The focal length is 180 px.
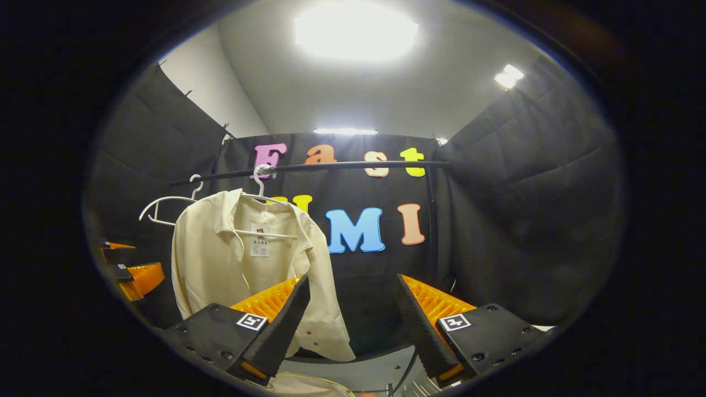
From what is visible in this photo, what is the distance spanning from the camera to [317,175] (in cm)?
114.6

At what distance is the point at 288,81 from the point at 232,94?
792mm

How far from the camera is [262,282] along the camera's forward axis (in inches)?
13.39

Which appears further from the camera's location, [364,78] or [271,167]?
[364,78]

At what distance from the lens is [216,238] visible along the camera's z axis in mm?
275

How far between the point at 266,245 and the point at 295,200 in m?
0.71

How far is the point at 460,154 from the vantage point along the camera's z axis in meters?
0.94

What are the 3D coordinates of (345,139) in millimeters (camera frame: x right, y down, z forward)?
(-72, -548, 1266)

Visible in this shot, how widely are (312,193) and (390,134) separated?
82.9 centimetres

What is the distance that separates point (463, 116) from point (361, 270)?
117.11 inches

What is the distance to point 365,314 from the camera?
87.9 centimetres

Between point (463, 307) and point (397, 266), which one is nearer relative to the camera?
point (463, 307)

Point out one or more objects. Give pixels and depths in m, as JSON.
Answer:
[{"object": "black upright post", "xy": [432, 221], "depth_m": 1.068}]

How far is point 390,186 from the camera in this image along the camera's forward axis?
3.777ft

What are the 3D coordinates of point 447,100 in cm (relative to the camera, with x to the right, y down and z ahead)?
(137.2, -172.7, 193.6)

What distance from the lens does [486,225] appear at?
722 millimetres

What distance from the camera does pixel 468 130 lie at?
0.85 m

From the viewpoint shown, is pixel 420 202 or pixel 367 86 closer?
pixel 420 202
